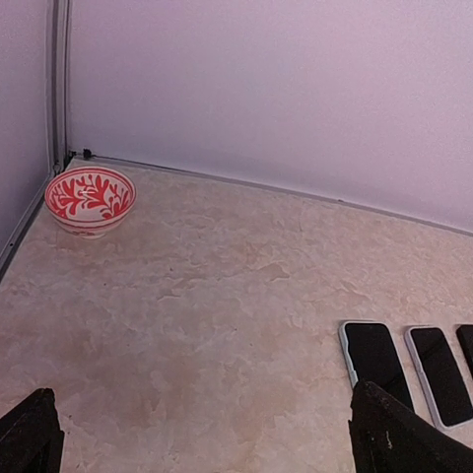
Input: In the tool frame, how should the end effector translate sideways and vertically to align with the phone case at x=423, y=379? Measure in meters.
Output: The gripper should go 0.276 meters to the right and 0.224 meters down.
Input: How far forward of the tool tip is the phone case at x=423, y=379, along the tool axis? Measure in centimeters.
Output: Looks like 16.9 centimeters.
